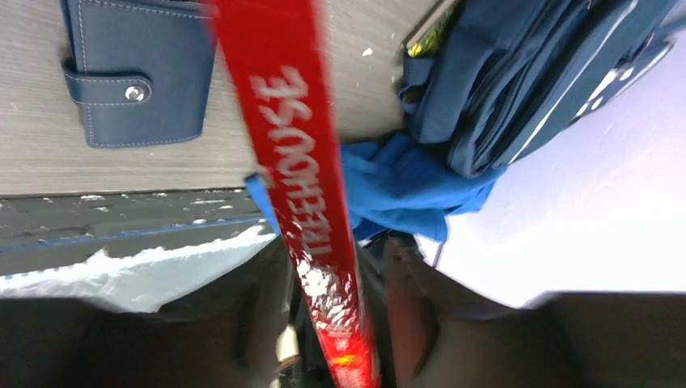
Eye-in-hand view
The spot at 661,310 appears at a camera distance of 3.3 centimetres.
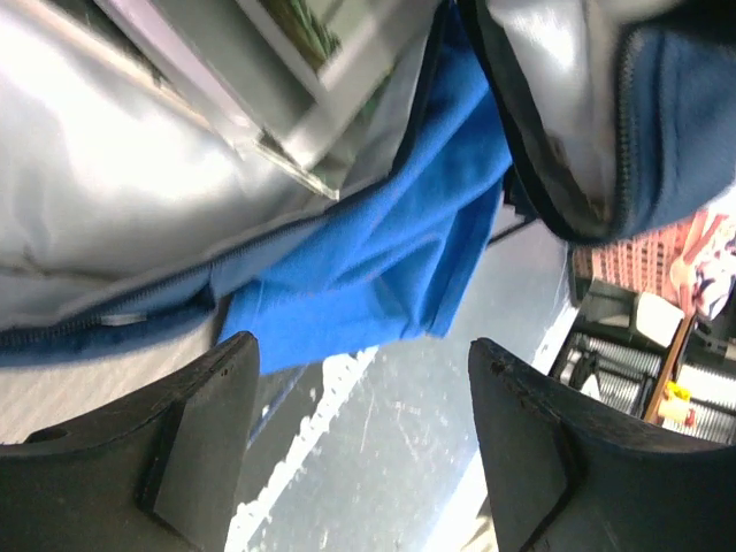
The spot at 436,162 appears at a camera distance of 32.8 centimetres.
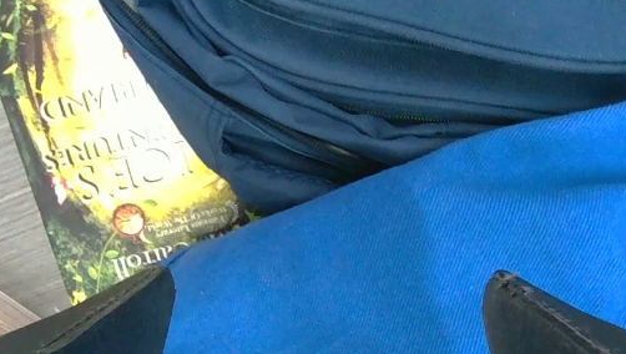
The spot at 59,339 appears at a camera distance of 9.3 centimetres.
